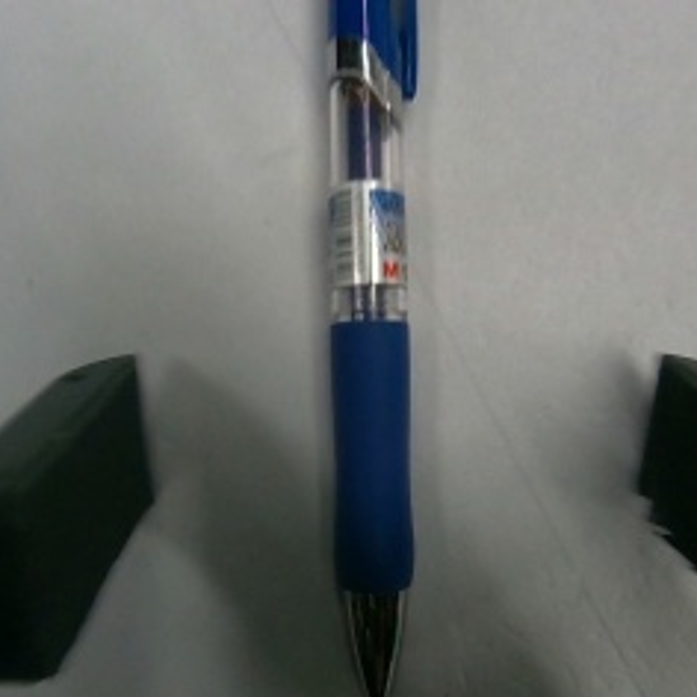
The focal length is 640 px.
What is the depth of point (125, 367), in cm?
8.4
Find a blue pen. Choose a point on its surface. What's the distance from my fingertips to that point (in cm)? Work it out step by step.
Where the fingertips would meet: pixel (386, 391), depth ≈ 11.2 cm
Blue pen: pixel (373, 33), depth ≈ 9.7 cm
Ahead = object depth - fingertip depth = 9.7 - 11.2 = -1.5 cm
Right of the fingertips ≈ -0.3 cm
Down from the fingertips ≈ -5.5 cm
Total distance = √(ahead² + right² + down²) = √((-1.5)² + (-0.3)² + (-5.5)²) = 5.7 cm
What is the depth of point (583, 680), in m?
0.099
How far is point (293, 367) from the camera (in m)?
0.102
